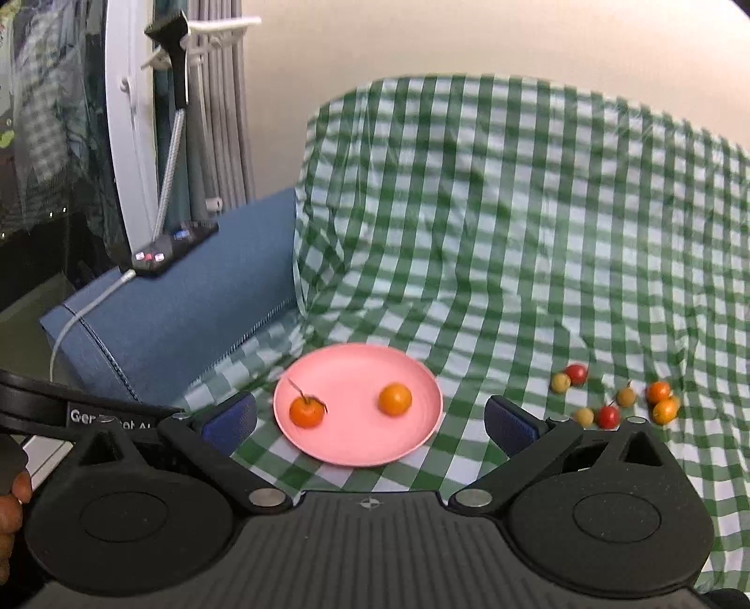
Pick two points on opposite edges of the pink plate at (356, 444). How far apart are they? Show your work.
Physical size ≈ 19.7 cm
Opposite edges: (273, 405), (443, 405)
Apparent size = 443 − 273 = 170 px
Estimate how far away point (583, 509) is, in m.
0.05
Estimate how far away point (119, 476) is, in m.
0.05
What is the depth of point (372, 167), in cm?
68.7
